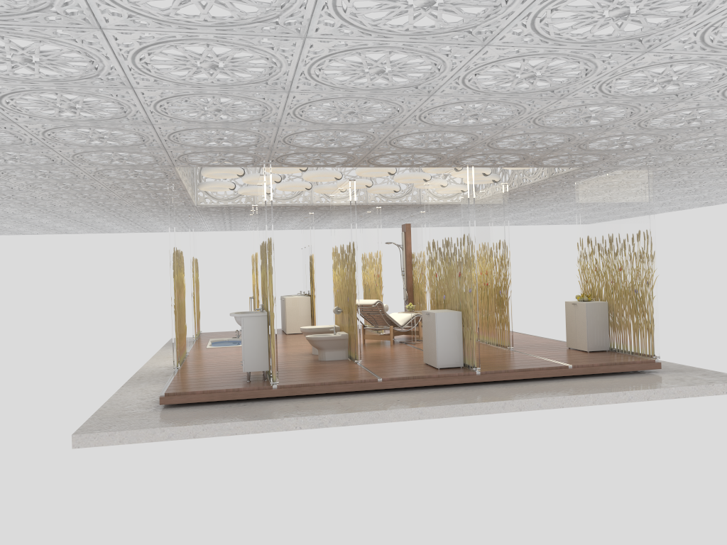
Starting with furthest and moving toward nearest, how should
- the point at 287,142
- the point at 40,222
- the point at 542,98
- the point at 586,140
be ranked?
the point at 40,222, the point at 586,140, the point at 287,142, the point at 542,98

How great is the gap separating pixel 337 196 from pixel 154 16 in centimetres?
626

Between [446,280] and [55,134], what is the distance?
200 inches

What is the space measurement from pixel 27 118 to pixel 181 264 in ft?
13.5

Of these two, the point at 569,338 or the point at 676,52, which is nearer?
the point at 676,52

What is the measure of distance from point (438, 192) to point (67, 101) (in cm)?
509

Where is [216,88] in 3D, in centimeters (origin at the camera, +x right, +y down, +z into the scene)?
(-118, -148, 506)

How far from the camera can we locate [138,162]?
8.14m

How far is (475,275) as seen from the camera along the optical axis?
786 cm

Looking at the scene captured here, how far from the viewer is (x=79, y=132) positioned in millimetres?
6384

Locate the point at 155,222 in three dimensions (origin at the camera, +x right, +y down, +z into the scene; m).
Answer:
(-5.49, -1.32, 16.60)

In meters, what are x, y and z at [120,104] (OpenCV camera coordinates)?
(-2.10, -1.45, 5.45)

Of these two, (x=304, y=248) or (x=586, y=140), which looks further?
(x=304, y=248)

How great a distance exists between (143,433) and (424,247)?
9.02m

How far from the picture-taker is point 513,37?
4160mm

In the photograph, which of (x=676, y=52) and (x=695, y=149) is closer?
(x=676, y=52)

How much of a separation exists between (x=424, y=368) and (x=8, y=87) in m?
5.54

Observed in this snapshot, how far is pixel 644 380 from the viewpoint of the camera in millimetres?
7719

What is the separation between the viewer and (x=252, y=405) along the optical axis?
702 cm

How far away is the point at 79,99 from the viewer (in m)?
5.25

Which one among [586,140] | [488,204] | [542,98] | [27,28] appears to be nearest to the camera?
[27,28]

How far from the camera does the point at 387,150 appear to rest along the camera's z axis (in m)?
7.85

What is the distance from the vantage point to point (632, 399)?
23.4 feet
